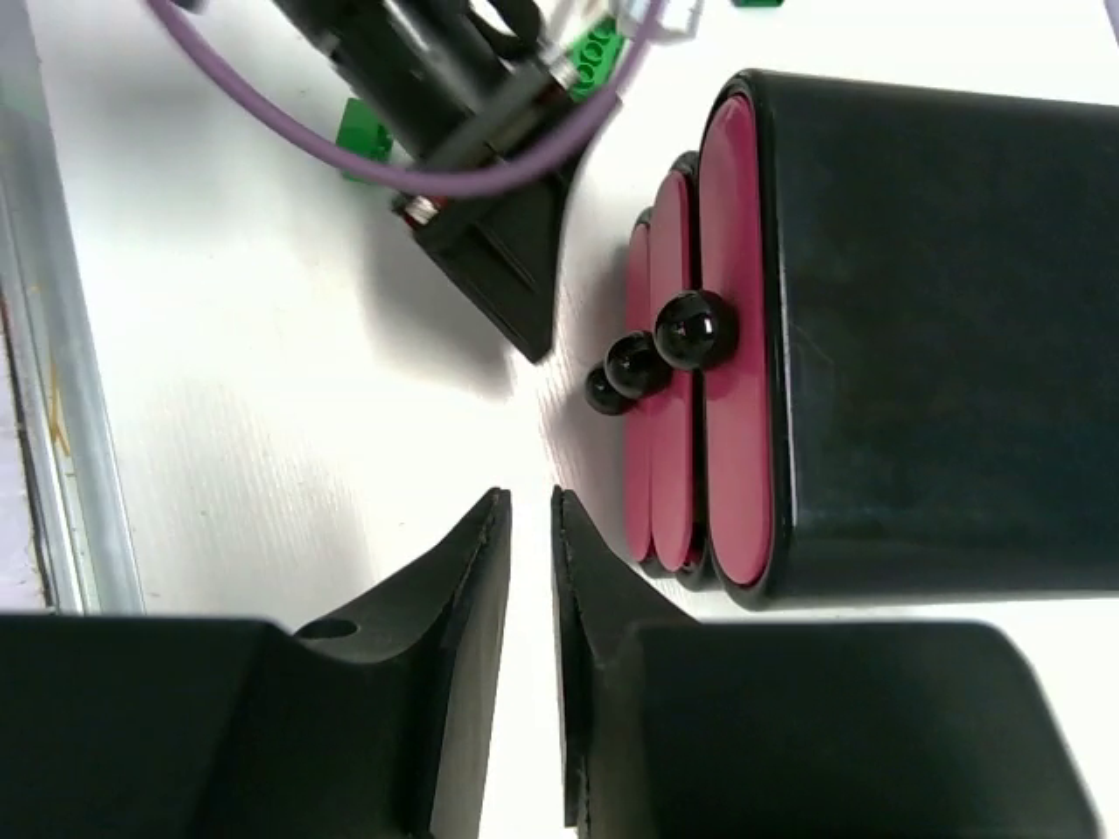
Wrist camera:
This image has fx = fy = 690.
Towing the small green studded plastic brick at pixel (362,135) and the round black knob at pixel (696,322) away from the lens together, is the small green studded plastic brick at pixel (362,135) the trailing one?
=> no
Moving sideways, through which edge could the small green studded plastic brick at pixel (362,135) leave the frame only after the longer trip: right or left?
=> right
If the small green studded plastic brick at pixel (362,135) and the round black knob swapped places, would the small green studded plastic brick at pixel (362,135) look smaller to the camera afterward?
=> no
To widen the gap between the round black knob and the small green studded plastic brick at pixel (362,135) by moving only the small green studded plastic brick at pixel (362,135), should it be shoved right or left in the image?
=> left
